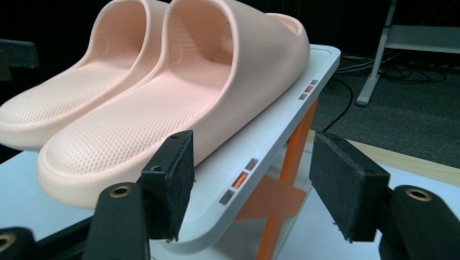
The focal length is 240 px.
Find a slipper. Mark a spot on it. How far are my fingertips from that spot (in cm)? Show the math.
Where the fingertips would meet: at (248, 148), depth ~ 11.2 cm
Slipper: at (235, 51), depth ~ 15.4 cm
Ahead = object depth - fingertip depth = 15.4 - 11.2 = 4.2 cm
Right of the fingertips ~ -0.5 cm
Down from the fingertips ~ -6.0 cm
Straight-line distance = sqrt(ahead**2 + right**2 + down**2) = sqrt(4.2**2 + (-0.5)**2 + (-6.0)**2) = 7.3 cm
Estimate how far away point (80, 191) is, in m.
0.113
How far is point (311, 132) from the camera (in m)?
0.435
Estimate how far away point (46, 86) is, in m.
0.202
